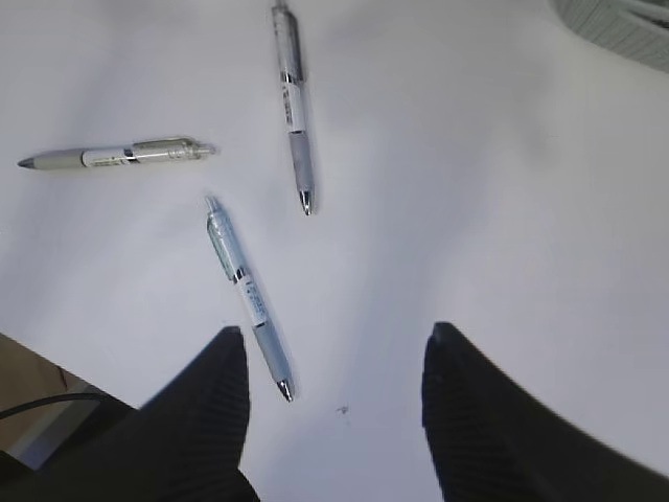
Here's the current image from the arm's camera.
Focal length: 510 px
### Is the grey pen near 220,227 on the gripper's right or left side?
Relative to the gripper, the grey pen near 220,227 is on the left.

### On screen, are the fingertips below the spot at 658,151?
Yes.

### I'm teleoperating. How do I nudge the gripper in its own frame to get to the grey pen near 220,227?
Measured from the fingertips in the end effector's frame, the grey pen near 220,227 lies 0.072 m left, 0.069 m down and 0.222 m forward.

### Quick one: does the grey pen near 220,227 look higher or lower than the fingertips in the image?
In the image, the grey pen near 220,227 appears higher than the fingertips.

